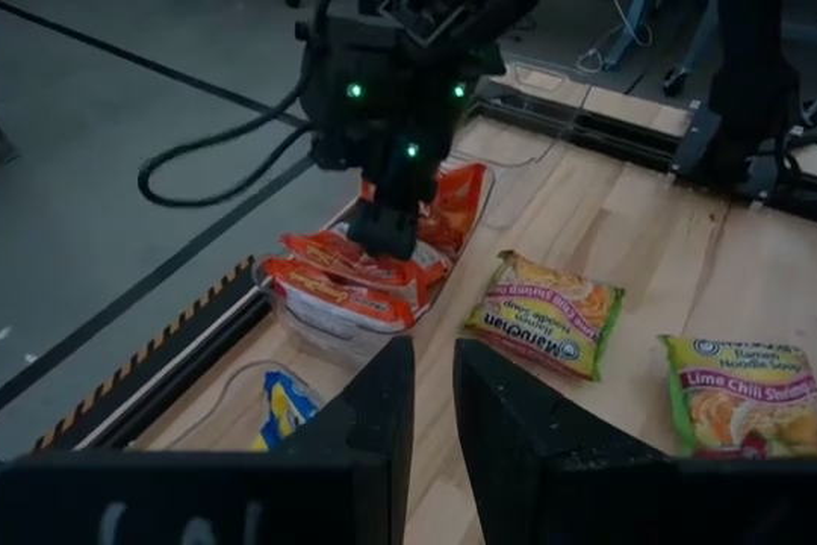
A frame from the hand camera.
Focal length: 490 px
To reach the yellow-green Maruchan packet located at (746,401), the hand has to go right.
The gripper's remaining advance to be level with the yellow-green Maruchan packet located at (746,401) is 26.0 centimeters.
